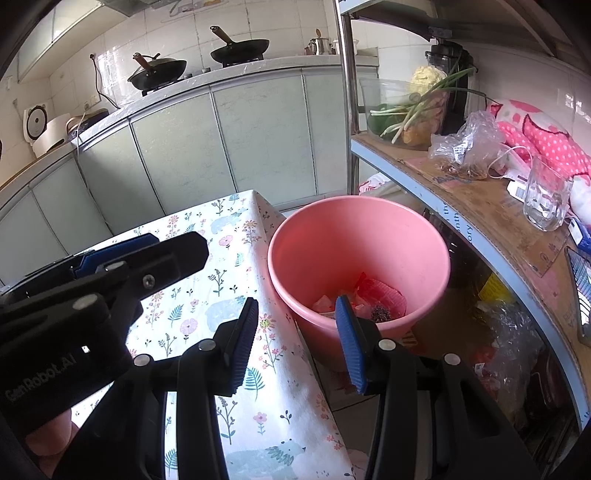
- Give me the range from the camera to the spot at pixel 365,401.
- The estimated depth of the spot at pixel 365,401 from the camera is 48.7 centimeters.
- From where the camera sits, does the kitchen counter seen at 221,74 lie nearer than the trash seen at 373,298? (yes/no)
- no
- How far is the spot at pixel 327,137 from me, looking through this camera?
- Looking through the camera, the spot at pixel 327,137 is about 98.7 centimeters away.
